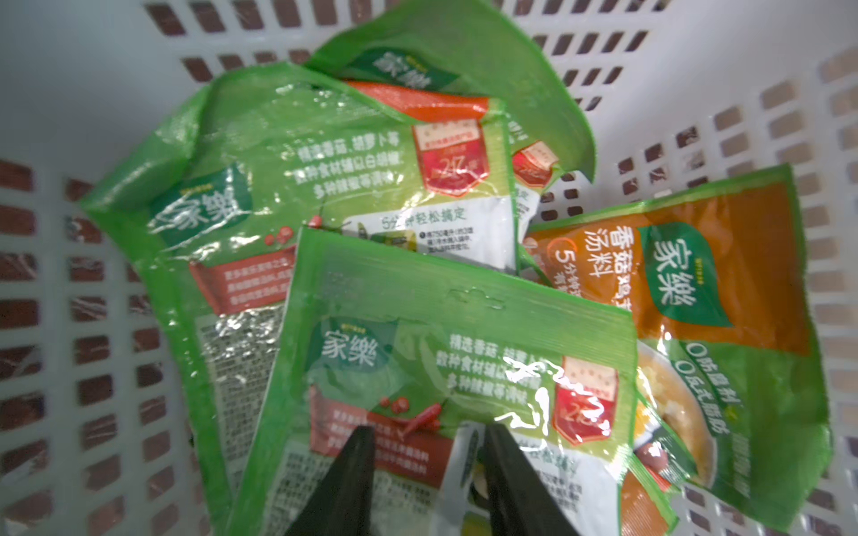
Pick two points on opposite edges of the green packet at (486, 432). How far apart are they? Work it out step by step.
Physical span: about 11.6 cm
Edge pixels: (271, 381), (626, 465)
Apparent span = sqrt((626 - 271)^2 + (465 - 381)^2) = 365 px
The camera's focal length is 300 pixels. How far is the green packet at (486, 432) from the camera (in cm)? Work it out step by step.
Distance from the camera = focal length * physical span / apparent span = 300 * 11.6 / 365 = 9.5 cm
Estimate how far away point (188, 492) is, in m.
0.097
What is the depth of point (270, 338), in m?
0.101
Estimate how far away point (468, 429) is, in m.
0.094
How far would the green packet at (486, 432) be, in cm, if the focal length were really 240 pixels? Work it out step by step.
Distance from the camera = focal length * physical span / apparent span = 240 * 11.6 / 365 = 7.6 cm
